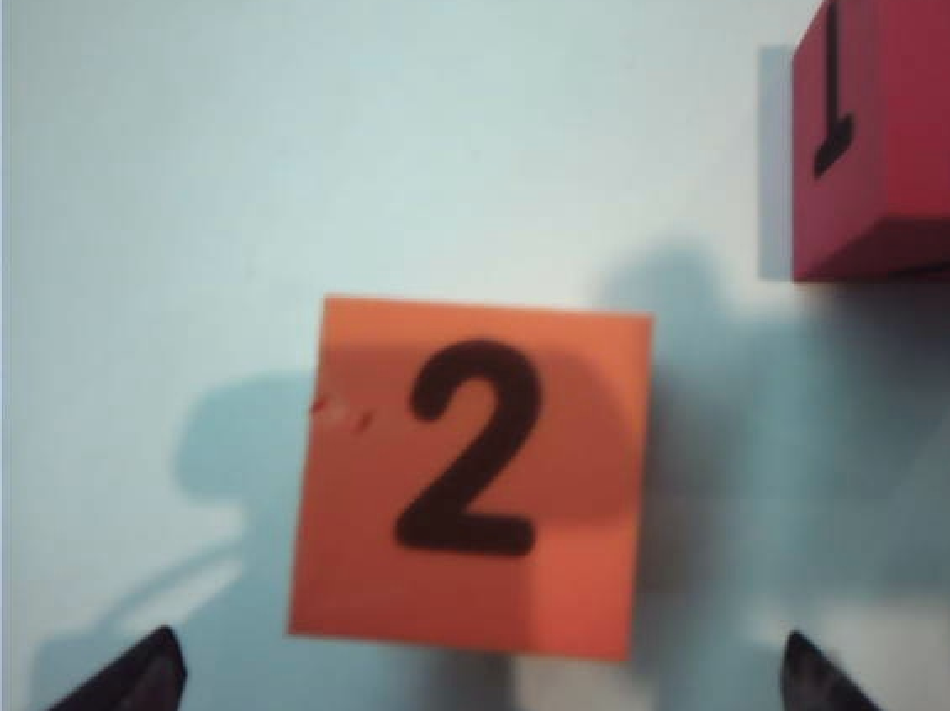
Input: Find the gripper displacement, left-right and up-down in the camera view, that aligns it with the orange block at pixel <473, 484>. I need it in centimetres. Use signs: + is right and down.
Output: [-0.3, -0.8]
Input: Determine the lateral and vertical displacement of the end effector required to align it with the red block at pixel <935, 64> in the gripper's own frame. I need it in centimetres. Count right and down as positive.
Output: [+6.7, -6.1]
Input: Estimate how far from the lens the red block at pixel <935, 64> is. I need it in centimetres.
Output: 11.6
